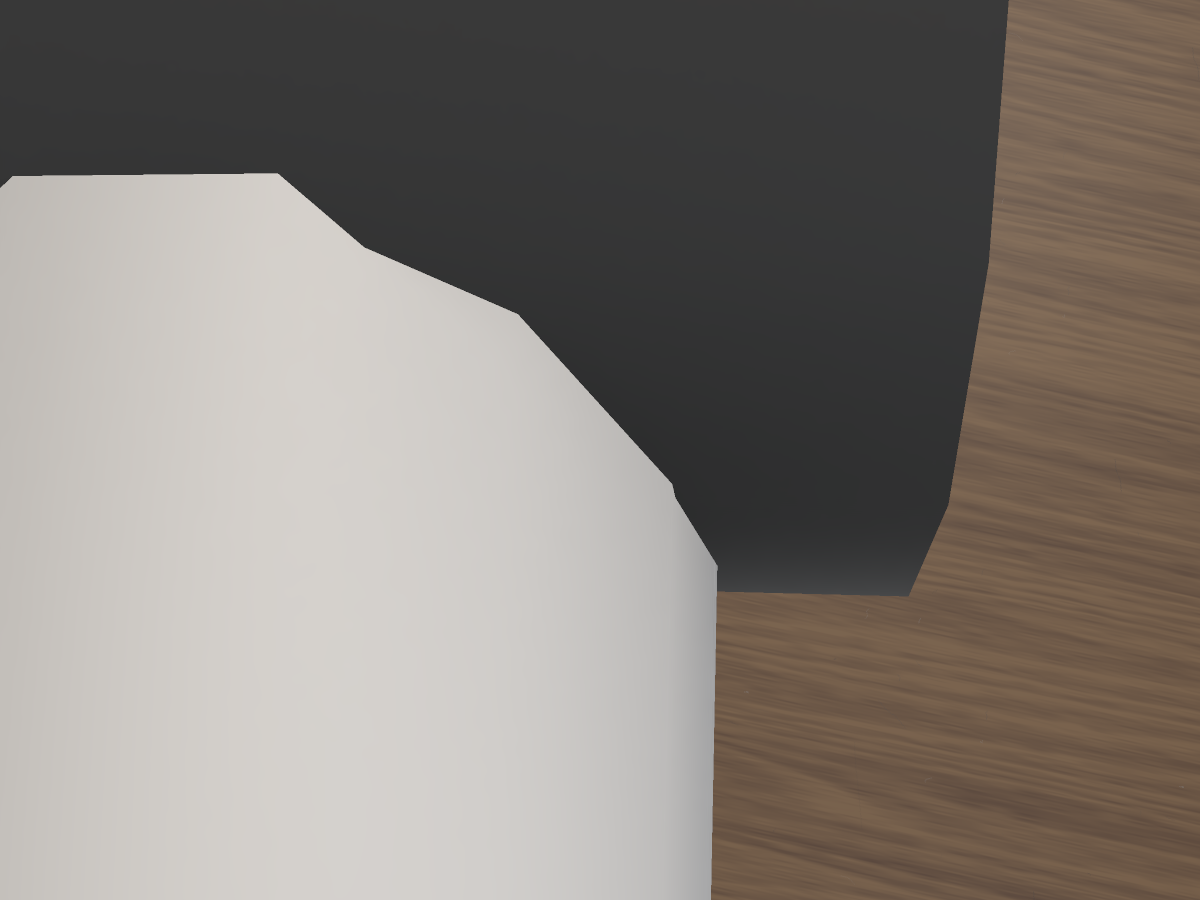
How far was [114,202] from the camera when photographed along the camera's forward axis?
169mm

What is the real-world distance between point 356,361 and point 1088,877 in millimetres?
1184

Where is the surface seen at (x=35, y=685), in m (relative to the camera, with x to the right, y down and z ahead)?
(-0.037, 0.016, 0.160)

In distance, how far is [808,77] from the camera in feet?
0.546

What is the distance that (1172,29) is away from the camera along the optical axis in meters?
1.362

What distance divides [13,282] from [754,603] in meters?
1.158

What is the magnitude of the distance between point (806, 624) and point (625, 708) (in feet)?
3.751

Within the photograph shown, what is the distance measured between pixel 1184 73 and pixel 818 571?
3.990ft

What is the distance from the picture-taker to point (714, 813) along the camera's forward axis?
1.299 m

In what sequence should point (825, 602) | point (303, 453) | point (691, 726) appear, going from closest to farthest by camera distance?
point (303, 453) → point (691, 726) → point (825, 602)

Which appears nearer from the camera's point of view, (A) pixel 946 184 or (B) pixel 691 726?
(A) pixel 946 184

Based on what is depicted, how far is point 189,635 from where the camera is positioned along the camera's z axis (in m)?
0.161

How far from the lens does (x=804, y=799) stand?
1.300 meters

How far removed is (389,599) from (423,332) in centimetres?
1.9

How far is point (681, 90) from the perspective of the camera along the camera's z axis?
0.547ft

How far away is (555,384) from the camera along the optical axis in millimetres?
177

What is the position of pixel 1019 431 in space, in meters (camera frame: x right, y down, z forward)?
(0.231, -0.010, 1.329)

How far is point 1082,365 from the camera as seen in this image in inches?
52.53

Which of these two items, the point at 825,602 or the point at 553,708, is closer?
the point at 553,708

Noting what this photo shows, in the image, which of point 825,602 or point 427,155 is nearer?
point 427,155

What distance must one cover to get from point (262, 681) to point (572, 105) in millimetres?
45

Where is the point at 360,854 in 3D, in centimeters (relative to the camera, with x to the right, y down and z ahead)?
(-1.6, 2.7, 16.1)

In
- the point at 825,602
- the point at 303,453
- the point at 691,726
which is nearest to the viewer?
the point at 303,453
